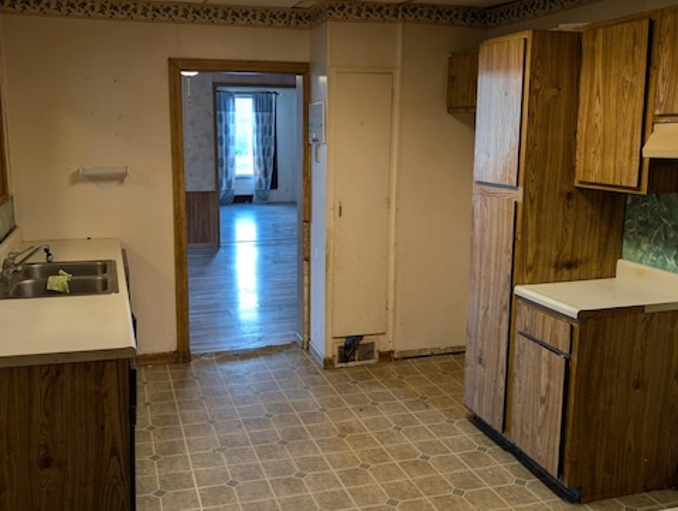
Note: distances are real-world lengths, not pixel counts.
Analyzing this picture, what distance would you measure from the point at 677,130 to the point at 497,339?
1350 millimetres

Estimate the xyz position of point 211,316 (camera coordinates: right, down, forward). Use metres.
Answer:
(-1.11, 0.53, 5.72)

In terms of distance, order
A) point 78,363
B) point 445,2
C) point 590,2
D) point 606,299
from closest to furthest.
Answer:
point 78,363 → point 606,299 → point 590,2 → point 445,2

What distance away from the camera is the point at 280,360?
4686 millimetres

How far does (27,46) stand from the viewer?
401 centimetres

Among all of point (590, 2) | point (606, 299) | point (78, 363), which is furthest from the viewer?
point (590, 2)

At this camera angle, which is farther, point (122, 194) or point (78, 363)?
point (122, 194)

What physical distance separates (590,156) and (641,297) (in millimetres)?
686

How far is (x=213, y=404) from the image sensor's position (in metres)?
3.94

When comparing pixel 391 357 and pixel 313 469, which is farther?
pixel 391 357

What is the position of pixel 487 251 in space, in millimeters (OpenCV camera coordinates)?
(783, -23, 3494)

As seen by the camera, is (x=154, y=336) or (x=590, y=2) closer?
(x=590, y=2)

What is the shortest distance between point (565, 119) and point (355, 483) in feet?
6.51

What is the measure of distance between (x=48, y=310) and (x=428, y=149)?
278 centimetres

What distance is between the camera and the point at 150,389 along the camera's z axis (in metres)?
4.12

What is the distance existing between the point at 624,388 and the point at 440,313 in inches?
74.7

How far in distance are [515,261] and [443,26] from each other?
1.96m

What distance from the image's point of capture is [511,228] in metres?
3.27

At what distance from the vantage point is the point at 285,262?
8035 mm

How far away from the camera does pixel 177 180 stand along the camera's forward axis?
4.44m

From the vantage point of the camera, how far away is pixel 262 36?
14.7 ft

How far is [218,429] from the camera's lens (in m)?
3.62

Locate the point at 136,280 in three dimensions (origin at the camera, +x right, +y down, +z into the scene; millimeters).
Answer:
(-1388, 174, 4476)
